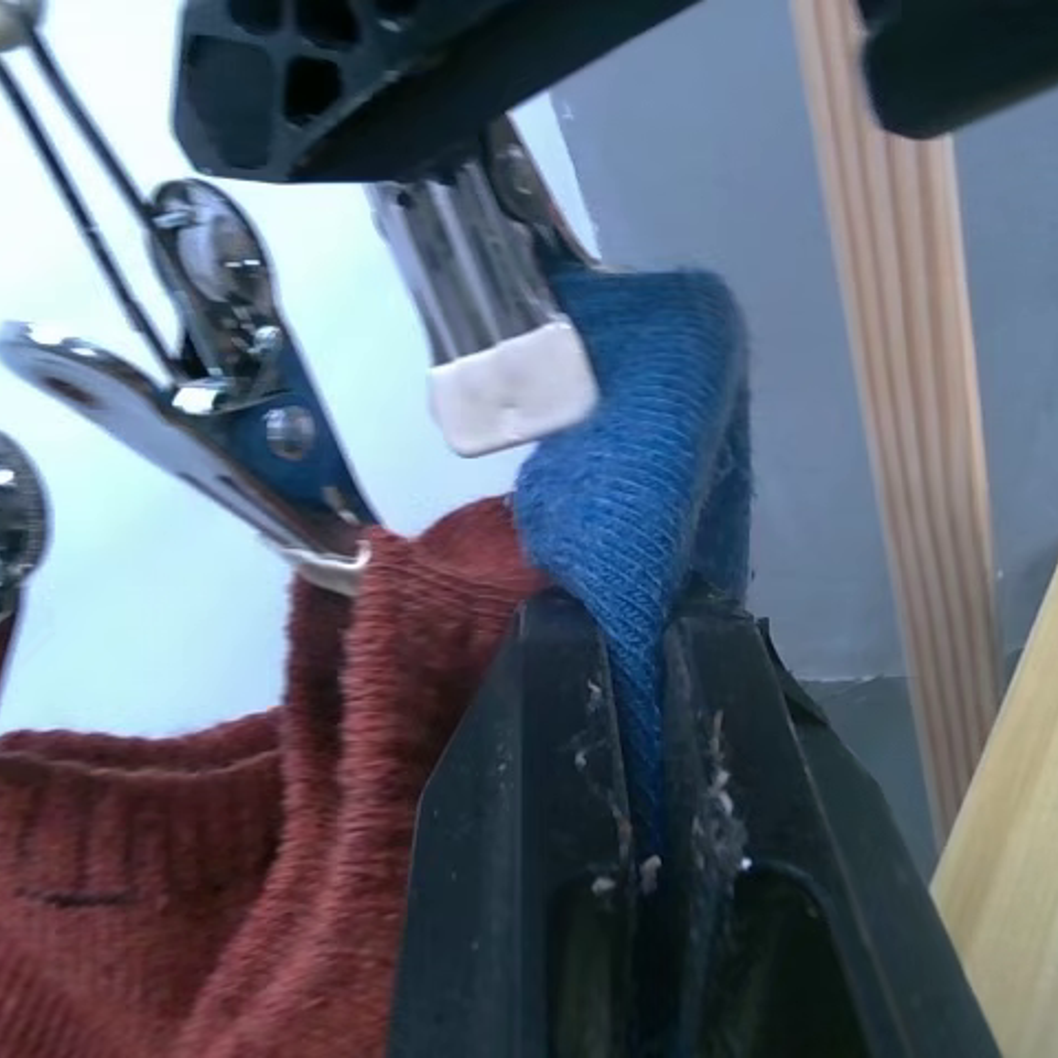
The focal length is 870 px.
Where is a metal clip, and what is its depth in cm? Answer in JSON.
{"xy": [472, 232], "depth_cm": 9.4}
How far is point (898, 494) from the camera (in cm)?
37.3
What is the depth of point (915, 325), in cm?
32.7
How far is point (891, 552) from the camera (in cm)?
39.3
